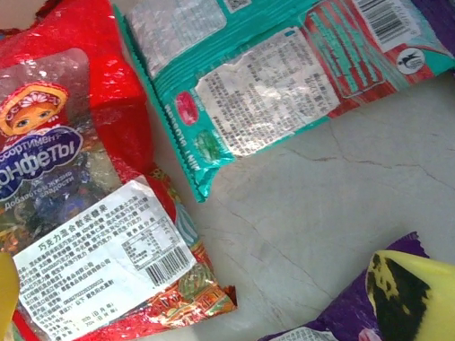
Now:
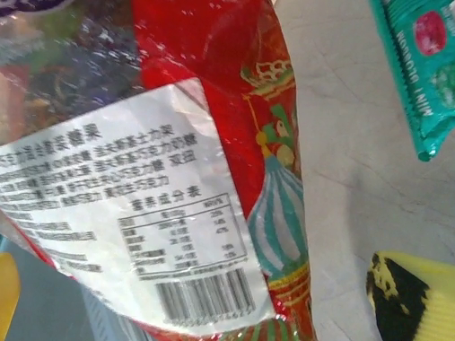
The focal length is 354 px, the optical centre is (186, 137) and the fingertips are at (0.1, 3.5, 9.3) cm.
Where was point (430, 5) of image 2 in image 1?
[182, 86]
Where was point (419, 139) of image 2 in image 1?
[195, 188]
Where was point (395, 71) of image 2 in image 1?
[170, 137]
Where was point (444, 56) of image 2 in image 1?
[199, 125]
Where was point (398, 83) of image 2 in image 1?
[174, 147]
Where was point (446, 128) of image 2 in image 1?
[210, 176]
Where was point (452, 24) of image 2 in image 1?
[199, 102]
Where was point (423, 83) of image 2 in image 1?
[189, 146]
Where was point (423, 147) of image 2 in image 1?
[199, 192]
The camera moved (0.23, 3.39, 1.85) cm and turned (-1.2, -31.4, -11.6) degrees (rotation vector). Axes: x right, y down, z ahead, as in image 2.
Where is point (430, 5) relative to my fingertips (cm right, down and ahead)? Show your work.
In image 1: (182, 86)
Lens distortion: small
With the camera's turn undone = (182, 86) rotated by (1.2, 31.4, 11.6) degrees = (410, 91)
Shift in y = 91 − 5 = 86 px
Pixels from centre = 91 − 137 = -46 px
Depth = (focal length × move down − pixels from centre × move ahead) ÷ shift = (354 × 3.39 − (-46) × 1.85) ÷ 86 = (1200.06 − (-85.1)) ÷ 86 = 1285.16 ÷ 86 = 14.9 cm
Right of the camera ≈ 10.4 cm
Down from the camera ≈ -5.7 cm
From the fingertips = (right, down, depth) − fingertips = (10.4, -5.7, 14.9) − (0.1, 3.5, 9.3) = (10.3, -9.2, 5.6) cm
Would closing now pinch that exact spot? no
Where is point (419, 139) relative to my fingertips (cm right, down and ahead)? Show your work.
In image 1: (195, 188)
Lens distortion: small
With the camera's turn undone = (195, 188) rotated by (1.2, 31.4, 11.6) degrees = (400, 212)
Shift in y = 212 − 139 = 73 px
Pixels from centre = 212 − 137 = 75 px
Depth = (focal length × move down − pixels from centre × move ahead) ÷ shift = (354 × 3.39 − 75 × 1.85) ÷ 73 = (1200.06 − 138.75) ÷ 73 = 1061.31 ÷ 73 = 14.5 cm
Right of the camera ≈ 9.7 cm
Down from the camera ≈ 0.1 cm
From the fingertips = (right, down, depth) − fingertips = (9.7, 0.1, 14.5) − (0.1, 3.5, 9.3) = (9.6, -3.4, 5.2) cm
Would closing now pinch that exact spot? no
